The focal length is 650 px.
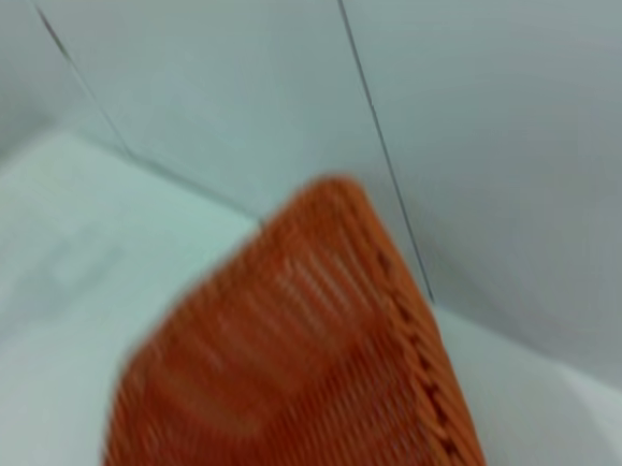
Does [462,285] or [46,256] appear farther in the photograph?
[46,256]

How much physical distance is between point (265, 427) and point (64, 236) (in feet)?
1.170

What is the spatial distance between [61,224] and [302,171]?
0.356 m

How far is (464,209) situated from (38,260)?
0.478 m

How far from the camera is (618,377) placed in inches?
14.43

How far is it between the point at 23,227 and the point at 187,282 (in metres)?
0.266

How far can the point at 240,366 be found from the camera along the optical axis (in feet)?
1.384

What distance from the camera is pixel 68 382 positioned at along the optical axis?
531 mm

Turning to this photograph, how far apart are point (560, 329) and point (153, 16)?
0.333m

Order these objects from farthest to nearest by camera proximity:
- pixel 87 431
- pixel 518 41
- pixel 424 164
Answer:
pixel 87 431, pixel 424 164, pixel 518 41

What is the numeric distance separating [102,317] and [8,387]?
9.2 cm

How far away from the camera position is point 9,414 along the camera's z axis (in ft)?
1.727

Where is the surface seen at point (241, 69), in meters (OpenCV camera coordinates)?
(-0.045, -0.105, 0.417)

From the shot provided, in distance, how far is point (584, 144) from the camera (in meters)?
0.268

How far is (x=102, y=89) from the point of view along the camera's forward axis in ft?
2.070

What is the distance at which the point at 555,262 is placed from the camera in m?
0.334

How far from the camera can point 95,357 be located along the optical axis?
1.773ft

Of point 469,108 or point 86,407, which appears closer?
point 469,108

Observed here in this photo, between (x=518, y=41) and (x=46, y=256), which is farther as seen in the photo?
(x=46, y=256)

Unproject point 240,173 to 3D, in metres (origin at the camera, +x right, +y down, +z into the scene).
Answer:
(-0.059, -0.050, 0.538)

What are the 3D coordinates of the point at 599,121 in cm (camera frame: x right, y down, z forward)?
(11.2, -4.3, 25.5)

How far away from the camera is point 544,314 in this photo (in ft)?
1.223

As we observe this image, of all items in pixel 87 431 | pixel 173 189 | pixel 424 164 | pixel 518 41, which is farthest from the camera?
pixel 173 189
